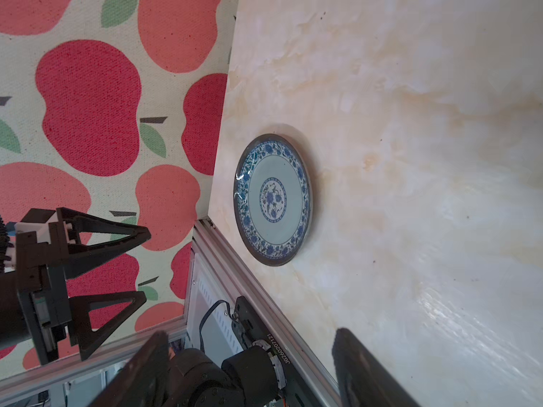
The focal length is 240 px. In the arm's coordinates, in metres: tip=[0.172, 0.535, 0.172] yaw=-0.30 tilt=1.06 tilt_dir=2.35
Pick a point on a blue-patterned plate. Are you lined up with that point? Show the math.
Blue-patterned plate: pixel (271, 178)
Where the gripper would land if it went straight down: (422, 272)
Error right in the image ≈ -0.167 m
Error up in the image ≈ 0.074 m
Image right, in the arm's axes = (cos(yaw), sin(yaw)) = (cos(-0.30), sin(-0.30)) = (0.955, -0.296)
Image up, in the arm's axes = (-sin(yaw), cos(yaw)) = (0.296, 0.955)
Move = error right × image right + error up × image up = -0.167 × (0.955, -0.296) + 0.074 × (0.296, 0.955) = (-0.138, 0.120) m
New position = tip + move = (0.172, 0.535) + (-0.138, 0.120) = (0.034, 0.655) m
Length of the move = √((-0.138)² + 0.120²) = 0.183 m
Lined up (within 0.02 m)? 0.183 ≥ 0.02, so no
